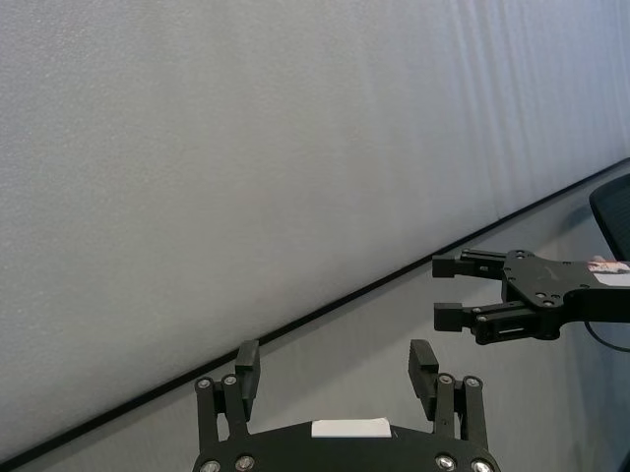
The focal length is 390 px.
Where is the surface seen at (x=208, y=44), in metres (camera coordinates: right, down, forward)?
(-0.129, -0.247, 0.485)

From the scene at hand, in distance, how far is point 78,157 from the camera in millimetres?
405

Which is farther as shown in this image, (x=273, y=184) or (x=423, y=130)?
(x=423, y=130)

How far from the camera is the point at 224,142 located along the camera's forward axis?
19.74 inches

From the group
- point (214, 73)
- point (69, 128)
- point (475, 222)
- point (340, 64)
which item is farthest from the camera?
point (475, 222)

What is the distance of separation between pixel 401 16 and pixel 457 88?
19.7cm

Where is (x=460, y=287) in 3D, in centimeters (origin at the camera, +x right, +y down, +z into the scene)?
(32.9, 10.5, 84.7)

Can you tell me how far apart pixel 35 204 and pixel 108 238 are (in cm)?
7.4

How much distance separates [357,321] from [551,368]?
77.7 centimetres

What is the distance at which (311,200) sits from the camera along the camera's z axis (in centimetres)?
58.2

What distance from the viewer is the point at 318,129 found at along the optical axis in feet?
1.932

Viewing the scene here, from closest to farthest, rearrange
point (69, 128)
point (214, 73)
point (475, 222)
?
point (69, 128)
point (214, 73)
point (475, 222)

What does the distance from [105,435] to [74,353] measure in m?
0.108

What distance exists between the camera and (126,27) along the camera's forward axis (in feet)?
1.410

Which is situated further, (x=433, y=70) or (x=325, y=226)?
(x=433, y=70)

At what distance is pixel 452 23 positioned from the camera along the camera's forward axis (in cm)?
76.9

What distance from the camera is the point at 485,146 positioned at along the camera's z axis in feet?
2.853

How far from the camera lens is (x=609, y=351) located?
1.349 meters

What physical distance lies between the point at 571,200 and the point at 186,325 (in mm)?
1204

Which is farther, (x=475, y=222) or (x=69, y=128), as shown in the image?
(x=475, y=222)

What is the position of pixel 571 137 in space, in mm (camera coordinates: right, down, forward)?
(753, -297, 1105)

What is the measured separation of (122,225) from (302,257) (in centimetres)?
24.8

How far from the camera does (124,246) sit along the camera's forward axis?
43.1 cm
